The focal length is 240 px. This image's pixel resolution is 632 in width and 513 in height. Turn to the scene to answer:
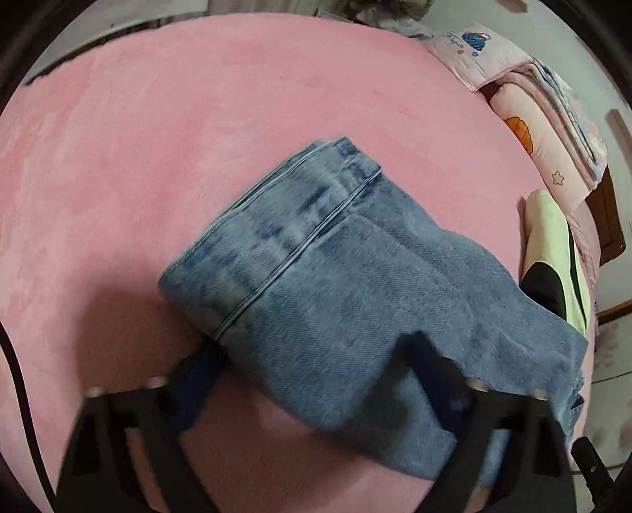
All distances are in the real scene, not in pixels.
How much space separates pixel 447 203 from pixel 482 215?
0.057 metres

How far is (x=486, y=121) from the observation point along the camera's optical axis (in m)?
0.419

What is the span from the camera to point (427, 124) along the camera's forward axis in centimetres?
20.7

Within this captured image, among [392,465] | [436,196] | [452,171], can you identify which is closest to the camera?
[392,465]

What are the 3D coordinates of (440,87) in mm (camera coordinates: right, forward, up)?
(258, 343, 370)

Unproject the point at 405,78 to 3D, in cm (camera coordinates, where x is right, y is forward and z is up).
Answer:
(13.5, 26.0, 28.1)

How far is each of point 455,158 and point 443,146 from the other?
0.058ft

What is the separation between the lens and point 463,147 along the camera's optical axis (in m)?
0.230

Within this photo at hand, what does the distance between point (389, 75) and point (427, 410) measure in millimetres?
365

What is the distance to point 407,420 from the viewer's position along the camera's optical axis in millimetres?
99

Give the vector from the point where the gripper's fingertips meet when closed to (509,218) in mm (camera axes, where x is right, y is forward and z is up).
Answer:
(234, 87, 94)

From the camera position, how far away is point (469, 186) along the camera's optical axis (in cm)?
19.0

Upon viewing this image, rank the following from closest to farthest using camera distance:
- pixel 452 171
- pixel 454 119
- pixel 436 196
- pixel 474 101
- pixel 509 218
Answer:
pixel 436 196 → pixel 452 171 → pixel 509 218 → pixel 454 119 → pixel 474 101

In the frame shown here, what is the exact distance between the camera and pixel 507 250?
18.4 centimetres

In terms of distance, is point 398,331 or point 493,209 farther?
point 493,209

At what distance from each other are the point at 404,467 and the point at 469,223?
17.7cm

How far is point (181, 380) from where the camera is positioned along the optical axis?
2.58 inches

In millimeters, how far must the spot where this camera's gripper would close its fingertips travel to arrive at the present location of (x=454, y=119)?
359

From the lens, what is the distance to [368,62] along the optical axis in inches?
9.32

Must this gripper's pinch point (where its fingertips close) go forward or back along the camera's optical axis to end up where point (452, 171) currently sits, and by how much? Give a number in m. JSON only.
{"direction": "forward", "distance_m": 0.055}

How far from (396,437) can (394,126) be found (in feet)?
0.733

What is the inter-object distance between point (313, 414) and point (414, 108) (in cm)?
29.4

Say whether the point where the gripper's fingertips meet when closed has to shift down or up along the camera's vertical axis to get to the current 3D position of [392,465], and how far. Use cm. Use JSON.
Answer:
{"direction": "down", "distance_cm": 7.1}

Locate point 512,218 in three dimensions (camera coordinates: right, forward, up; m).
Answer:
(0.248, 0.225, 0.063)

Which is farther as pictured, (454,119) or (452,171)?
(454,119)

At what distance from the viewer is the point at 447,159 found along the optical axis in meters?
0.191
